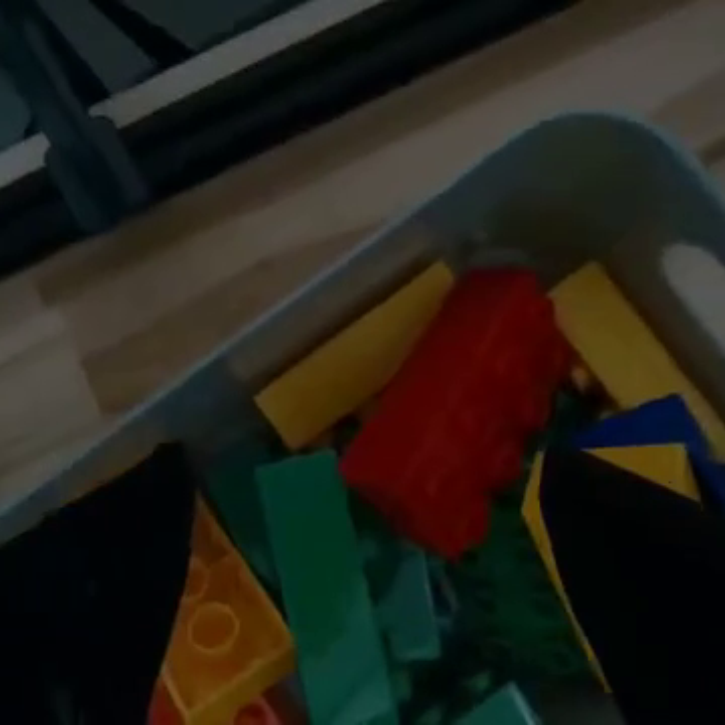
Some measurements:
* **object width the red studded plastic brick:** 3.3 cm
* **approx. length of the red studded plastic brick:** 6.4 cm
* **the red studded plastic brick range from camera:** 13.9 cm
